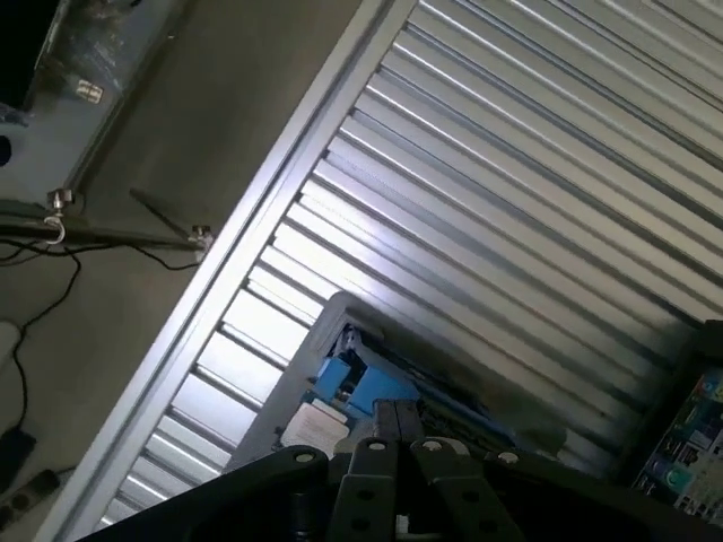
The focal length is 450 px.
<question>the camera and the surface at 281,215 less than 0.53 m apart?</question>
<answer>Yep</answer>
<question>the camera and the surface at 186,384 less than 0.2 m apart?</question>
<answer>Nope</answer>
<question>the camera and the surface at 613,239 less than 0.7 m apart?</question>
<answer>Yep</answer>
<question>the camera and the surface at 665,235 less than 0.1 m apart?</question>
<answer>Nope</answer>
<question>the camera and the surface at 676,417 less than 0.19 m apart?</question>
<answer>Nope</answer>
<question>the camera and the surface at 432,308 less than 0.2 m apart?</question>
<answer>Nope</answer>
